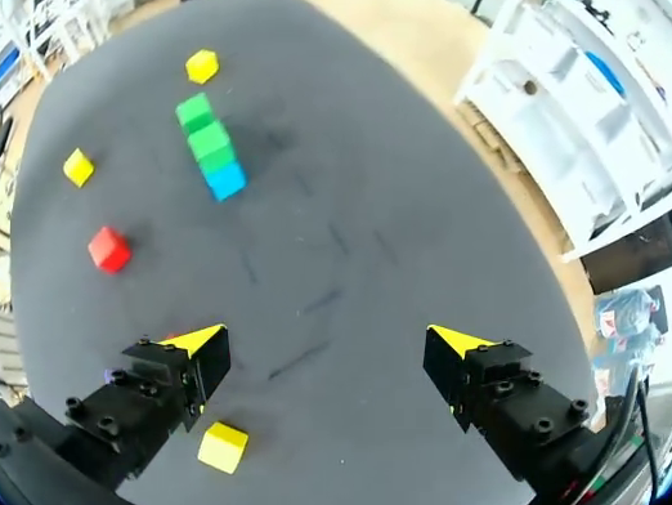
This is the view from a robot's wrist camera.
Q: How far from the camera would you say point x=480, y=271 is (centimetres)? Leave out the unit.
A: 24.8
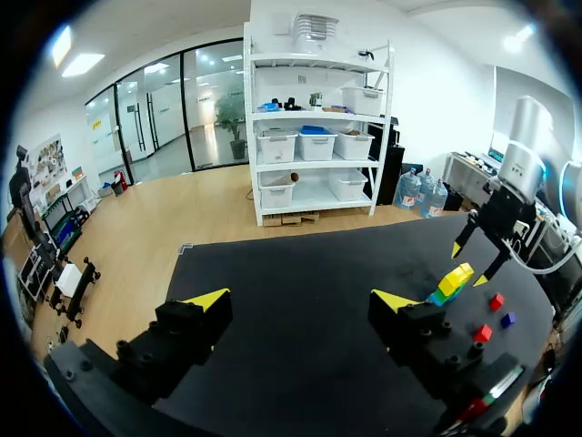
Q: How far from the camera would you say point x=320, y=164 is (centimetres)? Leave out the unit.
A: 145.4
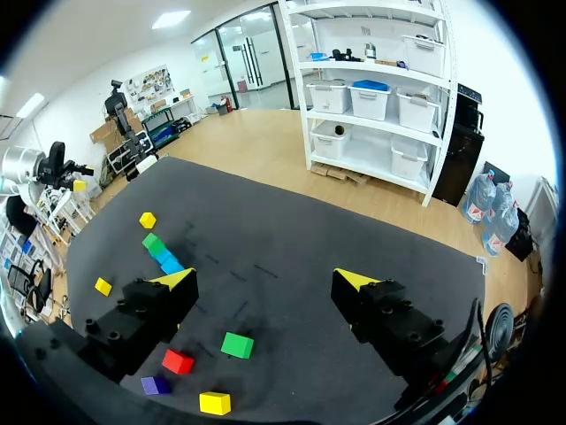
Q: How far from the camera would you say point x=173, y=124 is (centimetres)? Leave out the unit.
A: 306.9
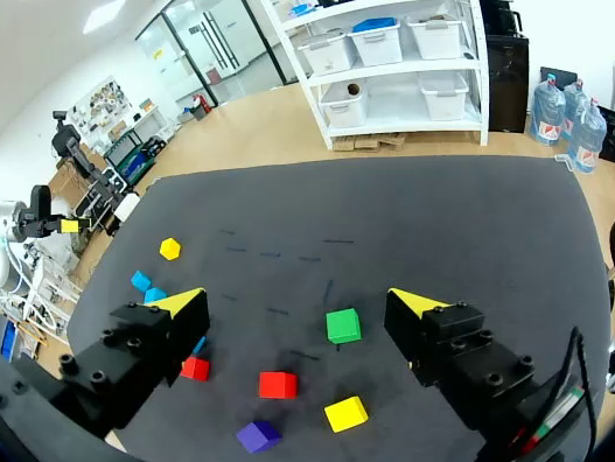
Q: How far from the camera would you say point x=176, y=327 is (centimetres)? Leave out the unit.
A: 7.8
